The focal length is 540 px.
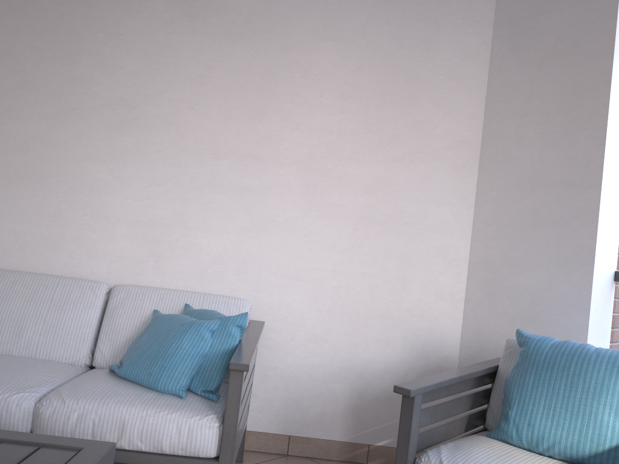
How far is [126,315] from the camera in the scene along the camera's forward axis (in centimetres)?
243

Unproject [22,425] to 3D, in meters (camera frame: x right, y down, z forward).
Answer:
(-1.00, 0.67, 1.87)

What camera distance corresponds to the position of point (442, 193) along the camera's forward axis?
2.75 metres

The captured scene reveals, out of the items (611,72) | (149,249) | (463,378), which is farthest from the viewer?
(149,249)

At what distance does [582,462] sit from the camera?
1732 millimetres

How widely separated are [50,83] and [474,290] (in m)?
2.39

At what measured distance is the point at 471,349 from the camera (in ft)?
8.77

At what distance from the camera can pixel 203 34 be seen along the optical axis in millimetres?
2762

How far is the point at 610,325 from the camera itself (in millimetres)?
2556

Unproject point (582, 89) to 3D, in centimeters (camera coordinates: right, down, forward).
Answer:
(125, -65, 246)

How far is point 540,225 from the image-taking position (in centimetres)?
251

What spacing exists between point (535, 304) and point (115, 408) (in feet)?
6.08

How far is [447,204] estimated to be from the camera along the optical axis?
2751 millimetres

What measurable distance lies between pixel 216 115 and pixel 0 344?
57.2 inches

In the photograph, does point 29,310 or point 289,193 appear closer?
point 29,310

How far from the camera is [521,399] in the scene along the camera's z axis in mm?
1903

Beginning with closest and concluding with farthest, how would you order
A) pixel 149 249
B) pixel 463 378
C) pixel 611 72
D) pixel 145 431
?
pixel 145 431 < pixel 463 378 < pixel 611 72 < pixel 149 249

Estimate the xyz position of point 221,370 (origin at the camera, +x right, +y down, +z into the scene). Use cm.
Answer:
(-34, 54, 210)

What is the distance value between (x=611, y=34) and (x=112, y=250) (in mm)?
2557

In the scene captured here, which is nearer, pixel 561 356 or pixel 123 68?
pixel 561 356

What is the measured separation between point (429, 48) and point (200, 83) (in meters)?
1.20

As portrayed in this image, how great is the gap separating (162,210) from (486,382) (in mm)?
1723
